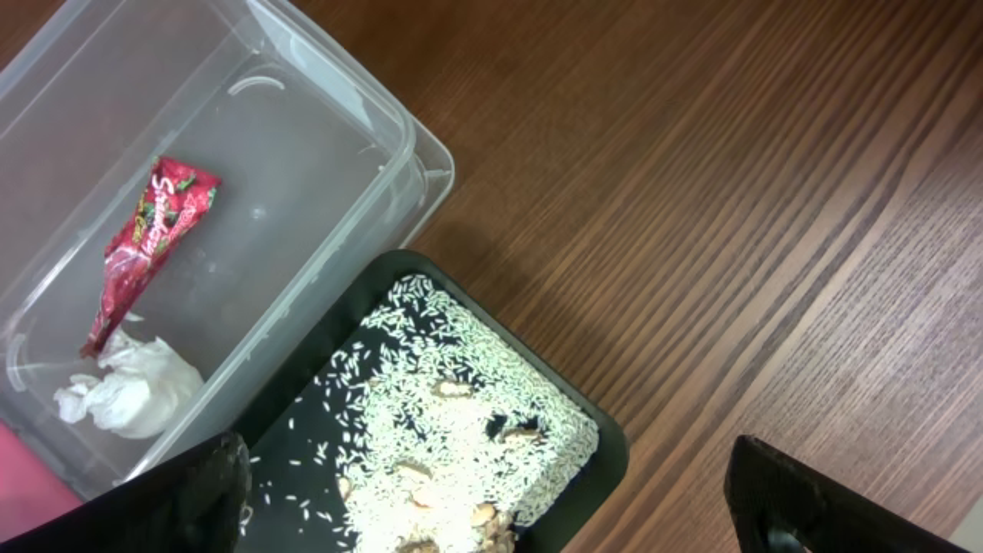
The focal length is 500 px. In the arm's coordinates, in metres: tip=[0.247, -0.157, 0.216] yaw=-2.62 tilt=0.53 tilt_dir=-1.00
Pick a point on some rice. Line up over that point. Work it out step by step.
Rice: at (446, 401)
Going straight down, the gripper lands at: (497, 367)
Gap right in the picture ≈ -0.032 m
Gap up in the picture ≈ -0.022 m
Picture right, in the arm's axes = (cos(yaw), sin(yaw)) = (cos(-2.62), sin(-2.62)) = (-0.867, -0.498)
Picture up, in the arm's axes = (-sin(yaw), cos(yaw)) = (0.498, -0.867)
Move = gap right × picture right + gap up × picture up = -0.032 × (-0.867, -0.498) + (-0.022) × (0.498, -0.867) = (0.017, 0.035) m
Target = tip + move = (0.247, -0.157) + (0.017, 0.035) = (0.264, -0.122) m
Length of the move = √(0.017² + 0.035²) = 0.039 m
Lined up before moving (within 0.02 m)? 0.039 ≥ 0.02, so no
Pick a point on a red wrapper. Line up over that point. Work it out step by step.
Red wrapper: at (146, 245)
Going straight down, the gripper lands at: (497, 367)
Gap right in the picture ≈ -0.225 m
Gap up in the picture ≈ 0.075 m
Picture right, in the arm's axes = (cos(yaw), sin(yaw)) = (cos(-2.62), sin(-2.62)) = (-0.867, -0.498)
Picture up, in the arm's axes = (-sin(yaw), cos(yaw)) = (0.498, -0.867)
Move = gap right × picture right + gap up × picture up = -0.225 × (-0.867, -0.498) + 0.075 × (0.498, -0.867) = (0.232, 0.047) m
Target = tip + move = (0.247, -0.157) + (0.232, 0.047) = (0.479, -0.110) m
Length of the move = √(0.232² + 0.047²) = 0.237 m
Lined up before moving (within 0.02 m)? 0.237 ≥ 0.02, so no
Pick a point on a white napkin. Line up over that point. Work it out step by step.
White napkin: at (132, 383)
Going straight down, the gripper lands at: (497, 367)
Gap right in the picture ≈ -0.213 m
Gap up in the picture ≈ -0.010 m
Picture right, in the arm's axes = (cos(yaw), sin(yaw)) = (cos(-2.62), sin(-2.62)) = (-0.867, -0.498)
Picture up, in the arm's axes = (-sin(yaw), cos(yaw)) = (0.498, -0.867)
Move = gap right × picture right + gap up × picture up = -0.213 × (-0.867, -0.498) + (-0.010) × (0.498, -0.867) = (0.180, 0.115) m
Target = tip + move = (0.247, -0.157) + (0.180, 0.115) = (0.427, -0.042) m
Length of the move = √(0.180² + 0.115²) = 0.214 m
Lined up before moving (within 0.02 m)? 0.214 ≥ 0.02, so no
